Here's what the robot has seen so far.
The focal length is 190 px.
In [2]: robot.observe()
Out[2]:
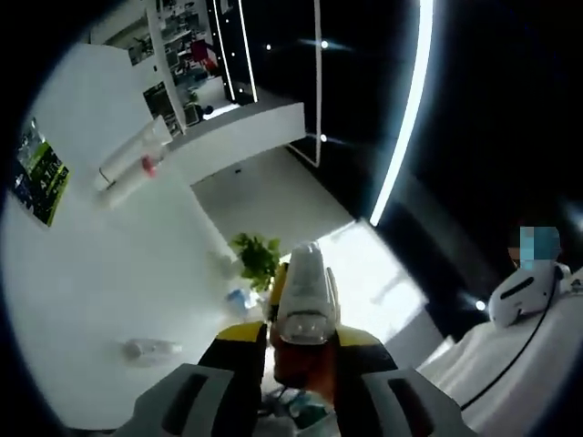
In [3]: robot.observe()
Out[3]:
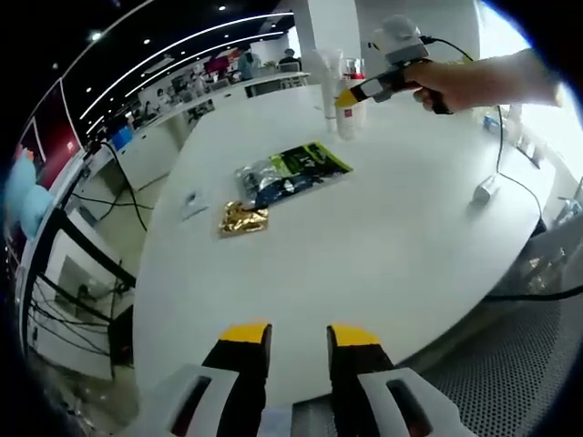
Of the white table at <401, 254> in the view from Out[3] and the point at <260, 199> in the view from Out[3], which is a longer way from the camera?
point at <260, 199> in the view from Out[3]
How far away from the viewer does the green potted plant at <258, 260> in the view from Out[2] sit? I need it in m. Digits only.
1.14
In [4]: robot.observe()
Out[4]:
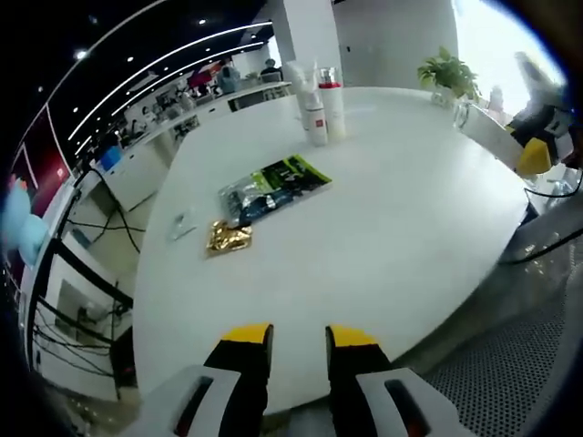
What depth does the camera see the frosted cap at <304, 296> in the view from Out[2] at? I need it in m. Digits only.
0.11
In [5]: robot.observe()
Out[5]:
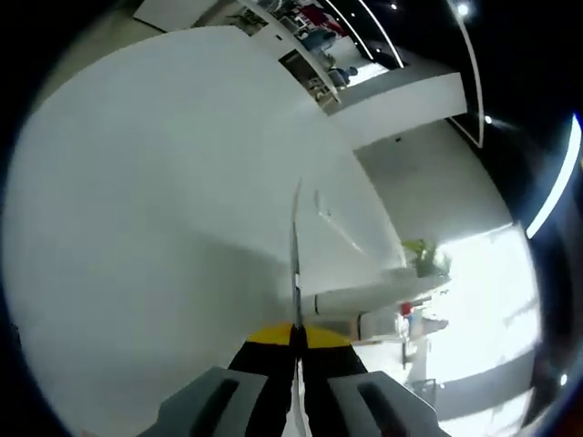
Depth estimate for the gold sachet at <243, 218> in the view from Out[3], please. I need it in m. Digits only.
0.23
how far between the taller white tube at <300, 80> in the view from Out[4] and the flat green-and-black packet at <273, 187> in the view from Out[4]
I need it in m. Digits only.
0.22
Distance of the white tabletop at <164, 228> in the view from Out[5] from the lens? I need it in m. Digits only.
0.13
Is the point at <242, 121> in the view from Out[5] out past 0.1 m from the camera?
yes
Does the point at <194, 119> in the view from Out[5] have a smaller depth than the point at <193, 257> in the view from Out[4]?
yes
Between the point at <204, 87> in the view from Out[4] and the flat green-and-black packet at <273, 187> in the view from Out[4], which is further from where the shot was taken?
point at <204, 87> in the view from Out[4]
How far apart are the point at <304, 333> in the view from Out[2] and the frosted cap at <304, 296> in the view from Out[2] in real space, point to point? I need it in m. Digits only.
0.02
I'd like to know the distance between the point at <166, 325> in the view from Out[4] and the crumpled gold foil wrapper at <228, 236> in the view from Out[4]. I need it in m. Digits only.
0.14
